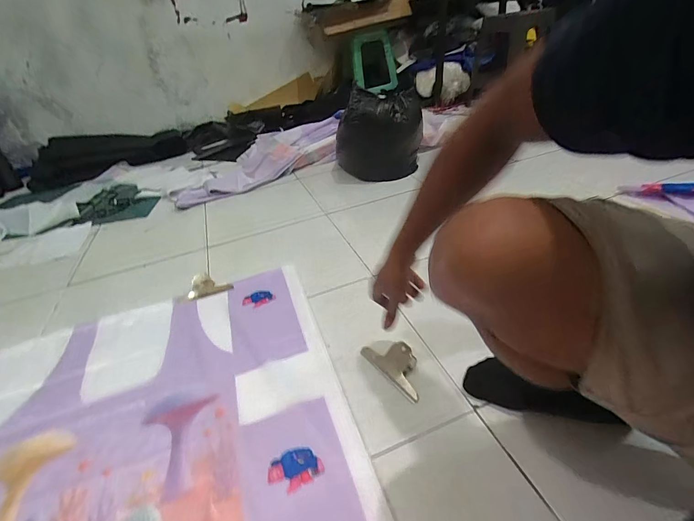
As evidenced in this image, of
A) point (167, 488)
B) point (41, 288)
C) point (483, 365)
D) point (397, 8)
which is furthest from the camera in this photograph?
point (397, 8)

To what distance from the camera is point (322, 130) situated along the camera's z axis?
5.467 ft

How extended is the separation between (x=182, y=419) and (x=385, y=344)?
0.383m

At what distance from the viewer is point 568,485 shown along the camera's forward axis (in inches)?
17.82

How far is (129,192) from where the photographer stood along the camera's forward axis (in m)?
1.496

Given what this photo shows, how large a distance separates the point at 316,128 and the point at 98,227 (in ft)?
3.292

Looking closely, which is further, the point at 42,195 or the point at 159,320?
the point at 42,195

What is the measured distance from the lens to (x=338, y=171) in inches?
59.76

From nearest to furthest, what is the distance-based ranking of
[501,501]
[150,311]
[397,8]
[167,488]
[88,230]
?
[501,501] < [167,488] < [150,311] < [88,230] < [397,8]

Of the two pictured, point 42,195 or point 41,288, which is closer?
point 41,288

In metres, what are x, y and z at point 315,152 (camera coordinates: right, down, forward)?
(-0.144, -0.498, 1.602)

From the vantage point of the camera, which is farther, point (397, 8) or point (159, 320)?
point (397, 8)

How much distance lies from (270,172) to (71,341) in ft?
3.214

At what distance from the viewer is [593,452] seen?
0.478 meters

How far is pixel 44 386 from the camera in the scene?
2.336ft

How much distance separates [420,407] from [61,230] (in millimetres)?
1364

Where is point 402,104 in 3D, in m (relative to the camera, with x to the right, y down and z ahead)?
(0.203, -0.569, 1.267)

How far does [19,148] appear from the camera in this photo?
178.9 centimetres

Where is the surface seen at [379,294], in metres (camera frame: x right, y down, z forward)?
(0.056, 0.059, 0.604)

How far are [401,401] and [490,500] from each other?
18.1 cm

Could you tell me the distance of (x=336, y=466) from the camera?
50.9 centimetres

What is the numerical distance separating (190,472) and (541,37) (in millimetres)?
2859

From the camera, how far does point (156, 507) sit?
485mm
